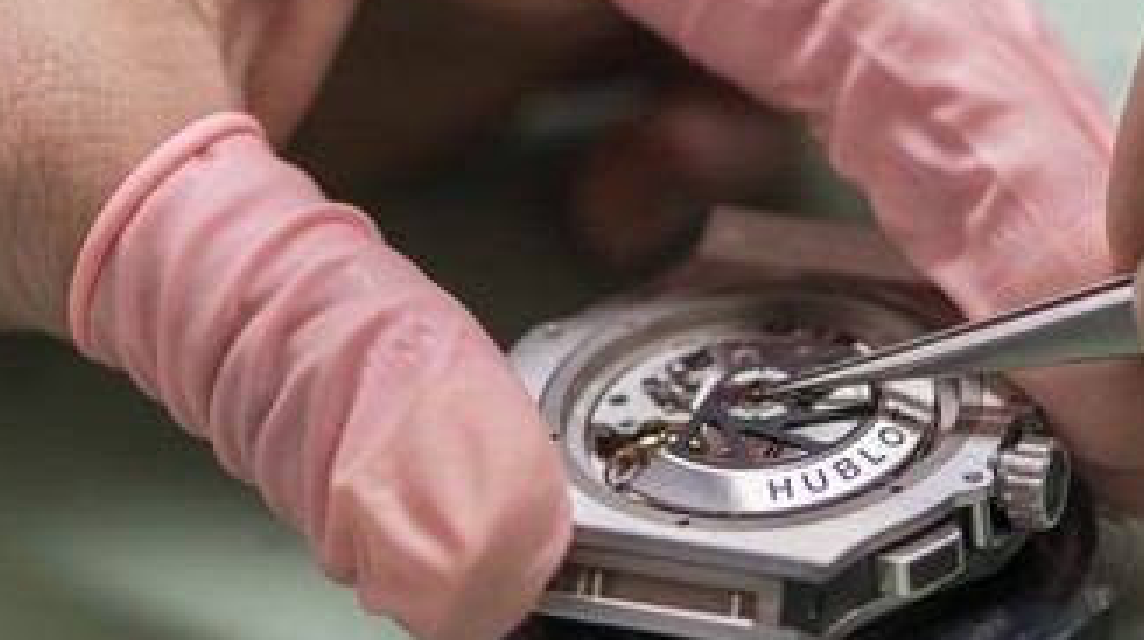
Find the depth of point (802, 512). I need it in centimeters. Point (802, 512) sits about 31.9 cm away.
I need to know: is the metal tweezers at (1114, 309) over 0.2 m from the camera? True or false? true
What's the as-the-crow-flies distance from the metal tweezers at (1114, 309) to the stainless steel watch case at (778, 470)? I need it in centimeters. Roughly 3.6 cm in a straight line.
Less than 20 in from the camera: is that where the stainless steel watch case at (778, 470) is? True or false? true
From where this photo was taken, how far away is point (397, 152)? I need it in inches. 15.7 in or so.
